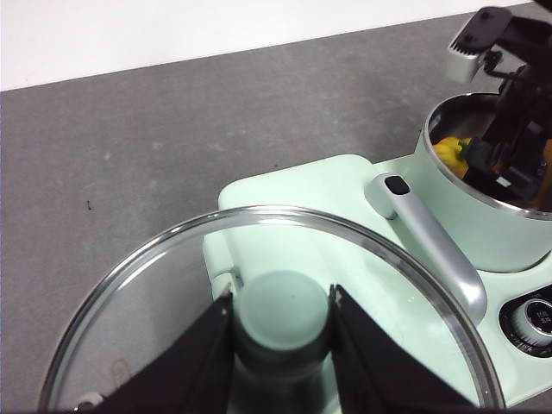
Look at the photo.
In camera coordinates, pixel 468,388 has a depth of 14.9 cm.
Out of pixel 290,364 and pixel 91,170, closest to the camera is pixel 290,364.
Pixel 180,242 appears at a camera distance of 18.1 cm.
